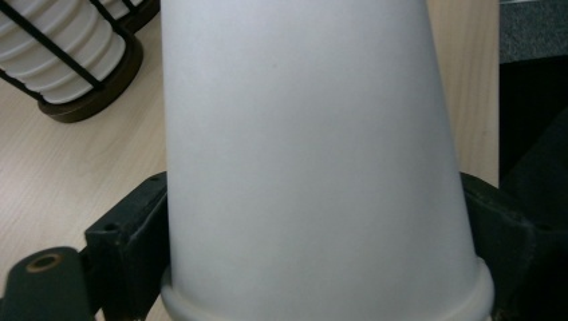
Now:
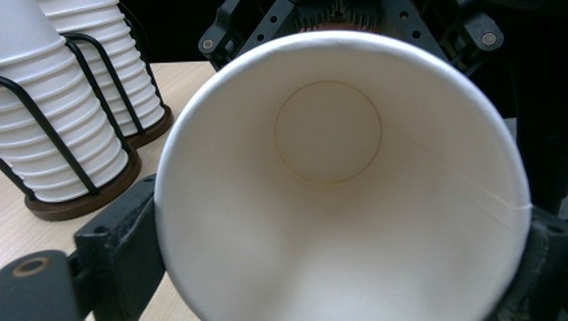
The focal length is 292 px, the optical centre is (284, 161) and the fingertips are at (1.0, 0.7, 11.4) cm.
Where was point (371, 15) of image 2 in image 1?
out of view
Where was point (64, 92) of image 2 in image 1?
out of view
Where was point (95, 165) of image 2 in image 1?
[88, 54]
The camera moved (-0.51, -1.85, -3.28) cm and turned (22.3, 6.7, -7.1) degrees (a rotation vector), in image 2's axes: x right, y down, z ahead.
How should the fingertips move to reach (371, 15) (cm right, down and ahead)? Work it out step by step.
In image 1: out of view, so can't triangulate
Depth ~ 11.3 cm
Right of the camera = (x - centre x) * depth / focal length = (371 - 284) * 11.3 / 292 = 3.4 cm
Down from the camera = (y - centre y) * depth / focal length = (15 - 161) * 11.3 / 292 = -5.7 cm
From the fingertips = (right, down, depth) - fingertips = (3.4, -5.7, 11.3) - (1.0, 0.7, 11.4) = (2.4, -6.4, -0.1) cm
If I closed now, would that point be between the fingertips? no
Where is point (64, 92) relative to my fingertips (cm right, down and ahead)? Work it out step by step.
In image 1: out of view, so can't triangulate
Depth ~ 23.1 cm
Right of the camera ~ -17.6 cm
Down from the camera ~ -5.5 cm
From the fingertips = (right, down, depth) - fingertips = (-17.6, -5.5, 23.1) - (1.0, 0.7, 11.4) = (-18.6, -6.2, 11.7) cm
If I closed now, would that point be between the fingertips? no
